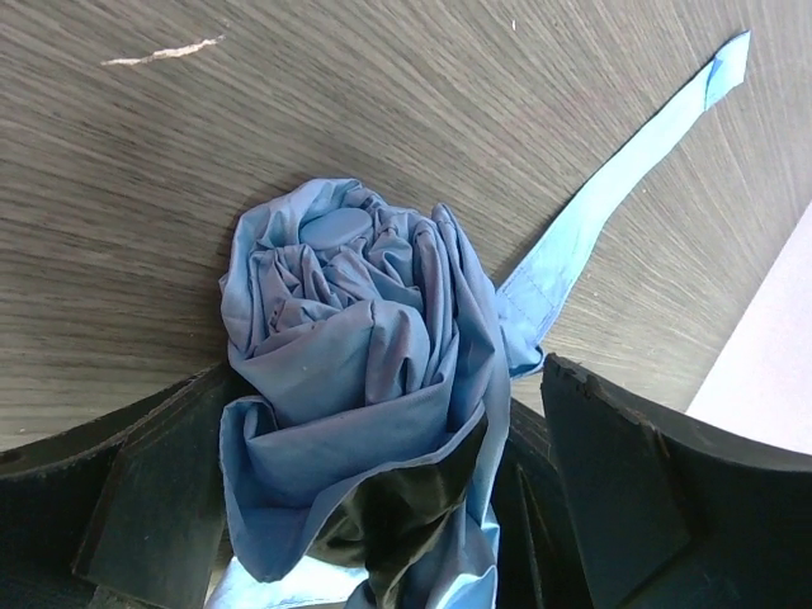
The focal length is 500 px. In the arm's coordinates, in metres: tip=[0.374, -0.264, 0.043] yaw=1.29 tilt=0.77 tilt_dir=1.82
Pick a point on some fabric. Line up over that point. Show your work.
Fabric: at (373, 335)
Spot straight below the gripper: (396, 368)
Offset right in the picture ≈ -0.019 m
Offset up in the picture ≈ 0.027 m
Picture right, in the arm's axes = (cos(yaw), sin(yaw)) = (cos(1.29), sin(1.29)) = (0.277, 0.961)
Picture up, in the arm's axes = (-sin(yaw), cos(yaw)) = (-0.961, 0.277)
Move = offset right * picture right + offset up * picture up = -0.019 * (0.277, 0.961) + 0.027 * (-0.961, 0.277) = (-0.031, -0.011) m
Target = tip + move = (0.374, -0.264) + (-0.031, -0.011) = (0.343, -0.275) m
Distance to move = sqrt((-0.031)^2 + (-0.011)^2) = 0.033 m
Already lined up (within 0.02 m)? 0.033 >= 0.02, so no
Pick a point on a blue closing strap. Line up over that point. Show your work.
Blue closing strap: at (530, 298)
Spot straight below the gripper: (396, 368)
Offset right in the picture ≈ 0.103 m
Offset up in the picture ≈ -0.023 m, ignoring height (the point only appears above the landing spot because of the viewpoint)
Picture right, in the arm's axes = (cos(yaw), sin(yaw)) = (cos(1.29), sin(1.29)) = (0.277, 0.961)
Picture up, in the arm's axes = (-sin(yaw), cos(yaw)) = (-0.961, 0.277)
Move = offset right * picture right + offset up * picture up = 0.103 * (0.277, 0.961) + (-0.023) * (-0.961, 0.277) = (0.051, 0.093) m
Target = tip + move = (0.374, -0.264) + (0.051, 0.093) = (0.425, -0.171) m
Distance to move = sqrt(0.051^2 + 0.093^2) = 0.106 m
Already lined up (within 0.02 m)? 0.106 >= 0.02, so no
